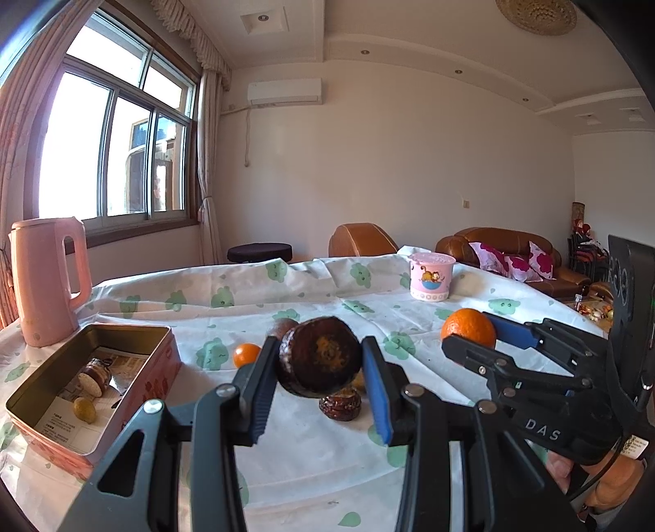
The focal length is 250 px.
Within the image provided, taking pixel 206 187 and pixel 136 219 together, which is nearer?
pixel 136 219

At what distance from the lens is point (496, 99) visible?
2.06 m

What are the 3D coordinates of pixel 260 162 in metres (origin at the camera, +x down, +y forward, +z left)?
(-1.231, 2.370, 0.622)

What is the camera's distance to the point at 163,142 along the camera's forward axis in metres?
1.57

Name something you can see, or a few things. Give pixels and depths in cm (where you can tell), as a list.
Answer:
- dark brown round fruit (321, 362): 10.0 cm
- small yellow fruit (84, 409)
- pink kettle (45, 282)
- wrinkled dark fruit (340, 405): 18.7 cm
- open pink tin (135, 370)

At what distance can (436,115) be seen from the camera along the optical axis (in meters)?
2.20

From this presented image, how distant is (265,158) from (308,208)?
71.0 cm

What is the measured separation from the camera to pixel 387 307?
0.44m

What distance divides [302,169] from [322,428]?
2563 mm

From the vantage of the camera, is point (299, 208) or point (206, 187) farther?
point (299, 208)

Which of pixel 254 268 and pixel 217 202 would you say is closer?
pixel 254 268

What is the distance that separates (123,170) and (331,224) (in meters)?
2.00

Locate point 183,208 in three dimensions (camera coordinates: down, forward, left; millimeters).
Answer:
(-664, 2020, 1280)

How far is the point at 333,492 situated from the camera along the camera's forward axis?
12.1cm

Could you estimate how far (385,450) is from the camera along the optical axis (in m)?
0.15

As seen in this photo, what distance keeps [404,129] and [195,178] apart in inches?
87.87

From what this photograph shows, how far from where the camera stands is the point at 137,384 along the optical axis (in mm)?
154

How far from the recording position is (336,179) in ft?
7.97
